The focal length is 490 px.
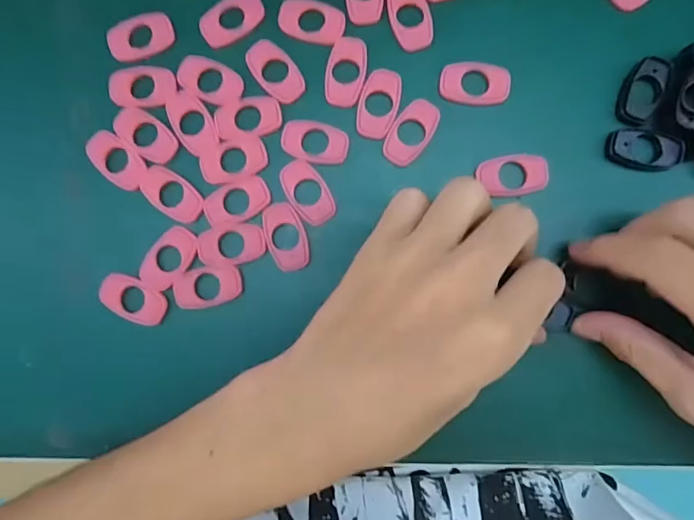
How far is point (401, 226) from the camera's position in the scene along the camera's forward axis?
19.2 cm

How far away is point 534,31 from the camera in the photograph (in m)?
0.23

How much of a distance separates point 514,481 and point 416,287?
0.752 ft

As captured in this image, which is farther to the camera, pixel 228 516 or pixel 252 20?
pixel 252 20

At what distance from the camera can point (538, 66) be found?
23.5cm

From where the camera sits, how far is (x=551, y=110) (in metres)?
0.24

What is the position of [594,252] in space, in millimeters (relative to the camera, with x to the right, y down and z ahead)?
(102, -4, 206)

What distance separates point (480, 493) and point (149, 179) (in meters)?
0.28

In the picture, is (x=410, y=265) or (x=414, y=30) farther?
(x=414, y=30)

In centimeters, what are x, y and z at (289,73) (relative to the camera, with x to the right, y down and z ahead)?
(-2.8, -9.0, 23.3)

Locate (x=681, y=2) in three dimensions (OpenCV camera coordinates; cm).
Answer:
(15.5, -12.0, 22.6)

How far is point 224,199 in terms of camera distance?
0.24m

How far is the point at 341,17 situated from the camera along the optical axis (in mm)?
232

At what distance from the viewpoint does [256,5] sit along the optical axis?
0.767 feet

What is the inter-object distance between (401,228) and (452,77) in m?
0.09

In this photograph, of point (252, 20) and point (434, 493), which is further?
point (434, 493)

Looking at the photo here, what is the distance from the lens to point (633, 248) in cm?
19.1

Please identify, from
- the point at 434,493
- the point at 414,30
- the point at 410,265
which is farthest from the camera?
the point at 434,493

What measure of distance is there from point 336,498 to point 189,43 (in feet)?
1.00

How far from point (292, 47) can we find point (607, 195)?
0.561 ft

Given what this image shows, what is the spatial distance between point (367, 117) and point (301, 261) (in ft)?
0.25

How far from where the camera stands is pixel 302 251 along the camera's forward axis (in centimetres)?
23.5

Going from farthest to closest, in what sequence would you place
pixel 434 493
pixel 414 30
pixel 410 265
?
1. pixel 434 493
2. pixel 414 30
3. pixel 410 265
